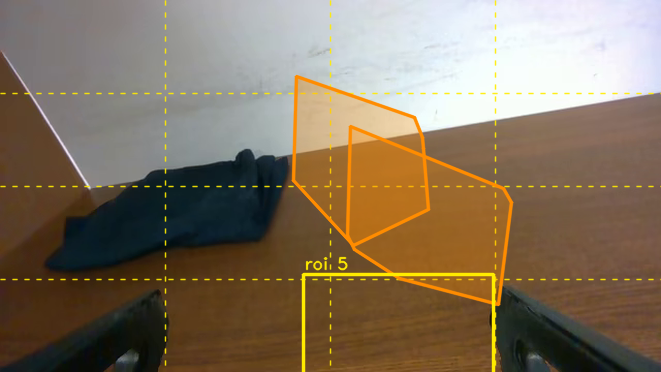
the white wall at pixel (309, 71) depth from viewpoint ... 566 millimeters.
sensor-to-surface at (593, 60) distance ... 549 millimeters.
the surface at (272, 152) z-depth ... 641 millimeters.
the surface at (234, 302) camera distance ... 341 millimeters.
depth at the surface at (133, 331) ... 79 millimeters.
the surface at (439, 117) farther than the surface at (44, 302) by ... 203 millimeters.
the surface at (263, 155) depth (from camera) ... 643 millimeters.
